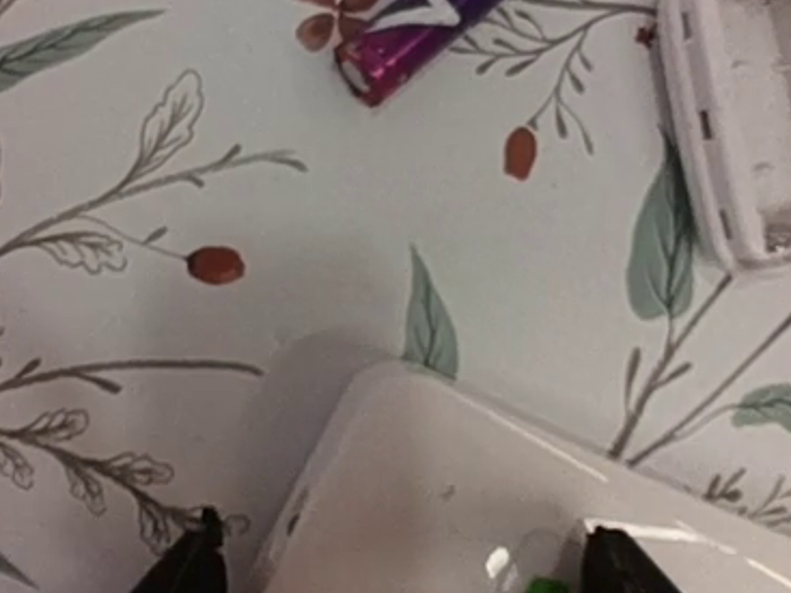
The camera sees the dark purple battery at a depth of 10 centimetres.
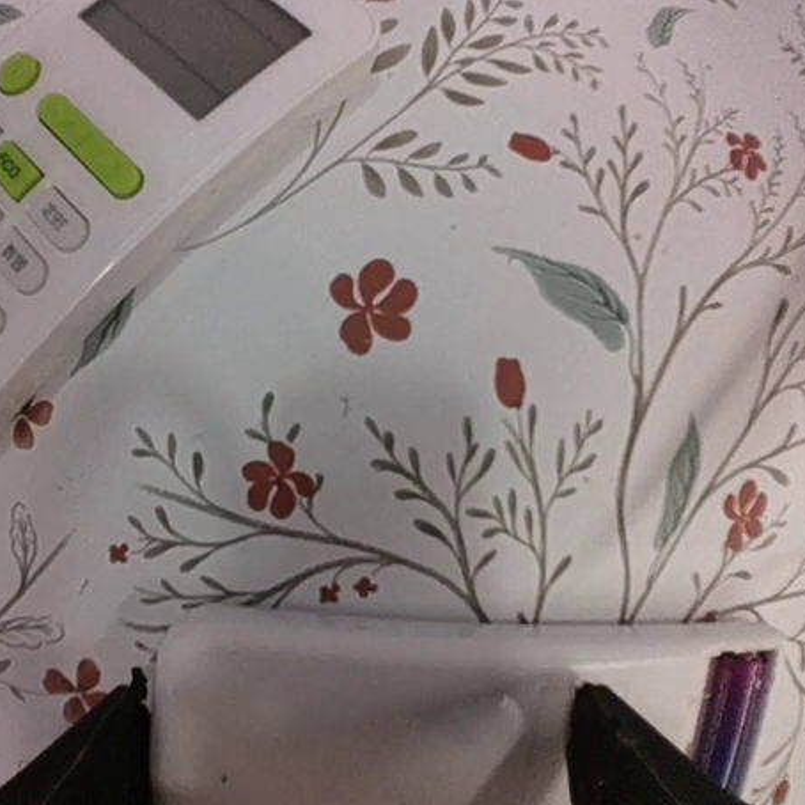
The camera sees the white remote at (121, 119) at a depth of 9 centimetres.
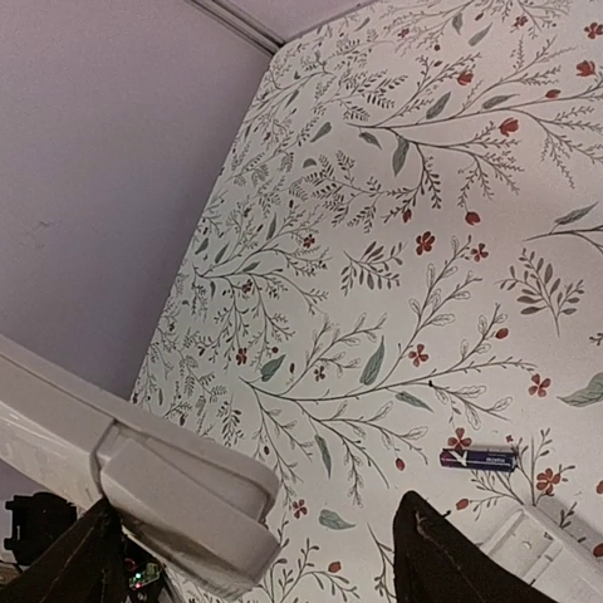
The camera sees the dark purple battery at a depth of 19 centimetres.
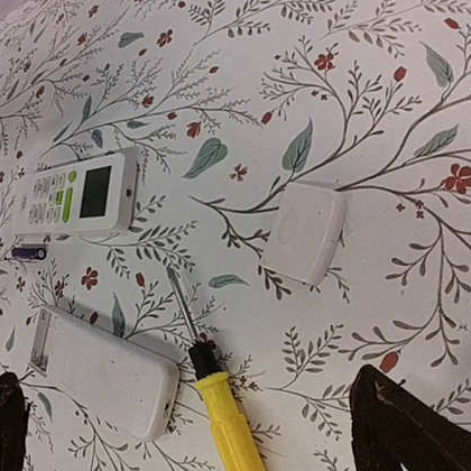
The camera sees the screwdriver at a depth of 16 centimetres.
